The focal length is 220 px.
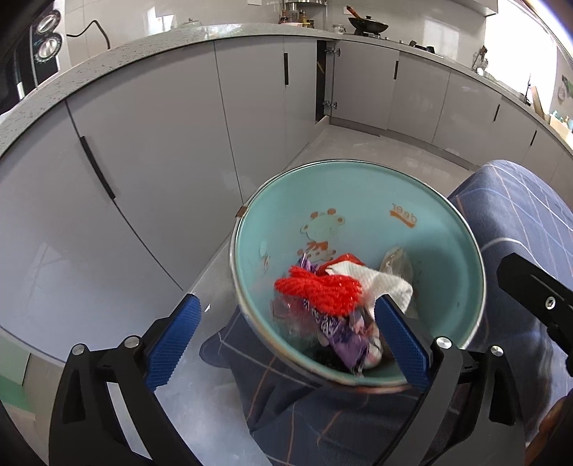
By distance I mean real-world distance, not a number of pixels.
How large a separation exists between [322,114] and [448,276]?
1730 mm

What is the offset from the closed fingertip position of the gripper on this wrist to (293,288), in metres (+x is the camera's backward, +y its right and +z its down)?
(-0.113, 0.008, 0.024)

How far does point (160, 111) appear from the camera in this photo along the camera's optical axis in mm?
362

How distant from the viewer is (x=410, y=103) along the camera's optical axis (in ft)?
3.881

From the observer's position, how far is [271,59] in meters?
0.609

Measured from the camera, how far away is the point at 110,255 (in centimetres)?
36.8

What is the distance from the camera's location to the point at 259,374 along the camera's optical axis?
0.285 metres

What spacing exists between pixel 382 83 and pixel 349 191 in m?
1.489

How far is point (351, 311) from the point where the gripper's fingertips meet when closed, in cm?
9.8

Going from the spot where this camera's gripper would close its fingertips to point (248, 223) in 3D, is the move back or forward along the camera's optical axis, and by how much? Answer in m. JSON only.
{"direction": "forward", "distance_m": 0.051}

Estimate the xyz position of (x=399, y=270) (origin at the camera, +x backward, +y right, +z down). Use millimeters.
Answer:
(-235, 133, 40)

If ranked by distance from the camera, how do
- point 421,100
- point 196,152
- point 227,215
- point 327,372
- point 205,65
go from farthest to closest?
point 421,100, point 227,215, point 196,152, point 205,65, point 327,372

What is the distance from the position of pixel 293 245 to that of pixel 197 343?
57.3 centimetres

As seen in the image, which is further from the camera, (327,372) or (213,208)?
(213,208)

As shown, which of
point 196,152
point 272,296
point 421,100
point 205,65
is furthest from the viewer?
point 421,100

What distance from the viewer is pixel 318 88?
141.4cm

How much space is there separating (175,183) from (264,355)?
0.440m

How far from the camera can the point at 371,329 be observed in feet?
0.603

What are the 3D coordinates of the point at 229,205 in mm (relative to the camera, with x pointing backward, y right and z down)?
(-765, -205, -109)

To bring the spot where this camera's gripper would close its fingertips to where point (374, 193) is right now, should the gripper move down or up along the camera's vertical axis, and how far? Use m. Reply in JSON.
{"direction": "up", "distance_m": 0.085}

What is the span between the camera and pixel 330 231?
0.299 metres

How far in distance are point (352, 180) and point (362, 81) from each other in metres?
1.502

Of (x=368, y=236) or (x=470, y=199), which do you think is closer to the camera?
(x=470, y=199)

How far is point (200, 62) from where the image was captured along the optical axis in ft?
1.248

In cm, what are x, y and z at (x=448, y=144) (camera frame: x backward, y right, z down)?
(-124.5, 122.7, -69.7)

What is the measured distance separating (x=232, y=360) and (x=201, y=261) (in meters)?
0.477

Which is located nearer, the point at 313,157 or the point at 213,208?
the point at 213,208
